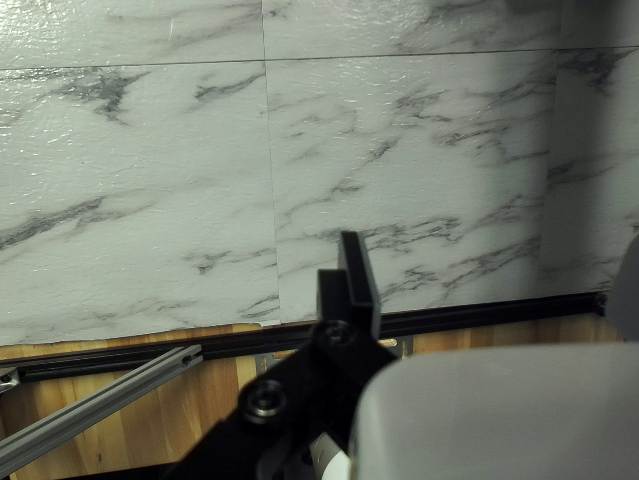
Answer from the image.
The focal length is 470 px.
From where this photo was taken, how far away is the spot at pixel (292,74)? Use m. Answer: 0.456 metres
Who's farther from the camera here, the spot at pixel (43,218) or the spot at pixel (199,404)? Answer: The spot at pixel (199,404)
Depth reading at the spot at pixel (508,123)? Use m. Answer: 0.510 metres
